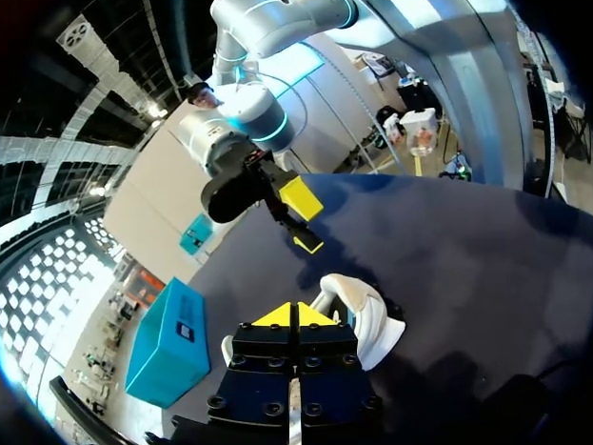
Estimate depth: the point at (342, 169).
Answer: 248.3cm.
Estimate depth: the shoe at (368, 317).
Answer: 16.8cm.
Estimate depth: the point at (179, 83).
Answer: 404.1cm.
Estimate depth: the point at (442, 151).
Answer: 143.3cm.
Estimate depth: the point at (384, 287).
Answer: 26.8cm.
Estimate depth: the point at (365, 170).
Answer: 213.9cm.
